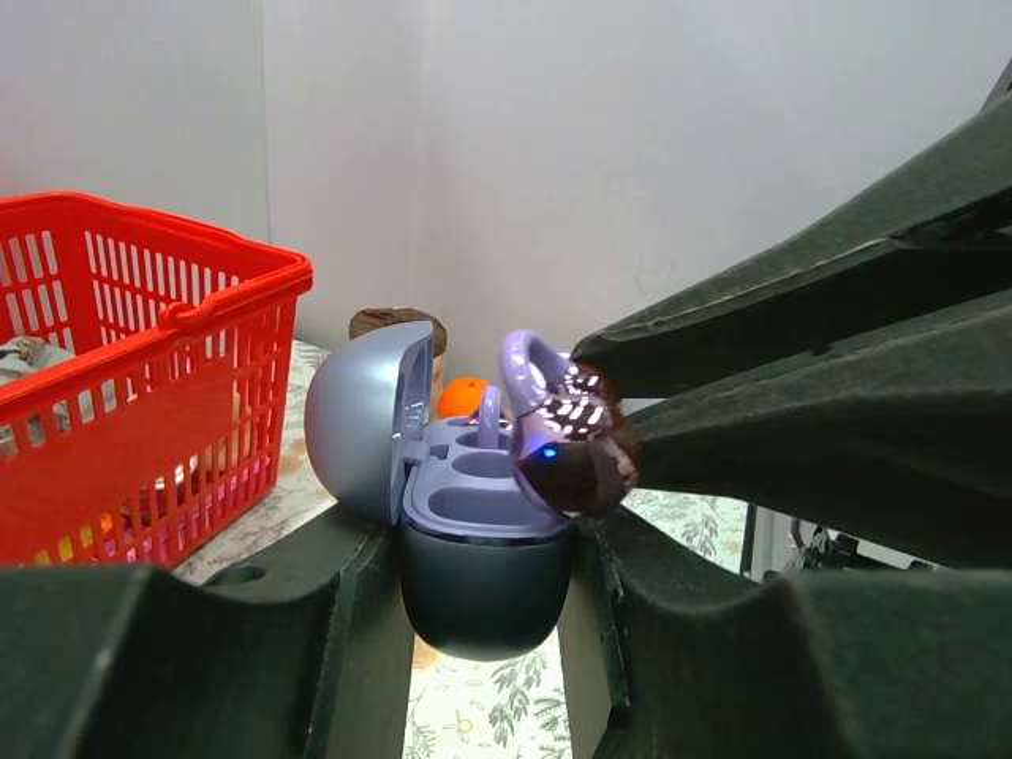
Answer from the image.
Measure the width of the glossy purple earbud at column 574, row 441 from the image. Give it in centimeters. My estimate is 1.6 centimeters.
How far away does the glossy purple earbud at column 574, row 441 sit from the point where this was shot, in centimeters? Roughly 8.3 centimeters from the viewpoint.
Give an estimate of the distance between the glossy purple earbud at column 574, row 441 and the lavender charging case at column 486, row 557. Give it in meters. Somewhere around 0.020 meters.
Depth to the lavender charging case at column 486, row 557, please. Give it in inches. The depth is 3.4 inches.
